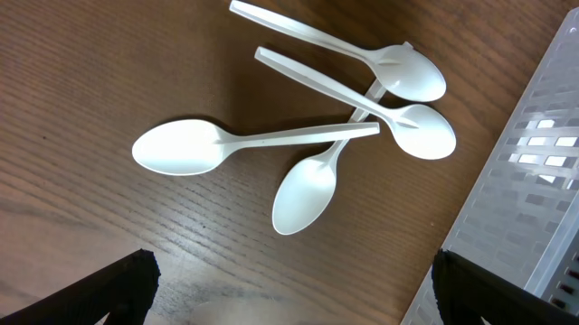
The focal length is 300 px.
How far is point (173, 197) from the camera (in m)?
0.210
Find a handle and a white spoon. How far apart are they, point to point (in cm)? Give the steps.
Handle: at (324, 134), depth ≈ 20.6 cm
White spoon: at (184, 148), depth ≈ 19.7 cm
Offset in the image plane ≈ 9.6 cm
Depth offset = 20.6 - 19.7 = 0.9 cm
Straight-line distance = √(offset in the image plane² + depth offset²) = √(9.6² + 0.9²) = 9.6 cm
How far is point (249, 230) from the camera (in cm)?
21.9
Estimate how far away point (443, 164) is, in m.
0.232
